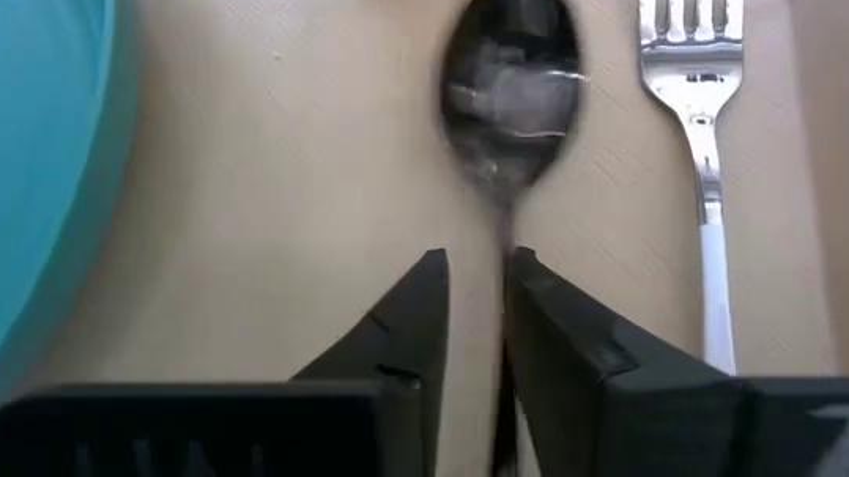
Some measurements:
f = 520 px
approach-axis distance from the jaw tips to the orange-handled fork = 3 cm
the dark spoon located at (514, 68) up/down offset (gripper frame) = 4 cm up
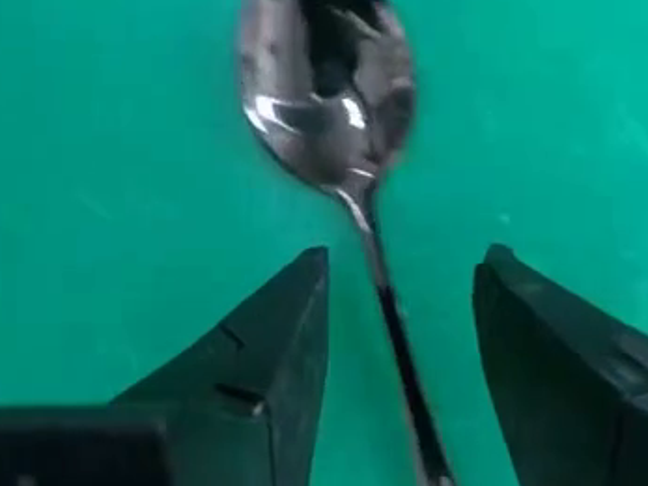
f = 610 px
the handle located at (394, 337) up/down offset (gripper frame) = 2 cm down
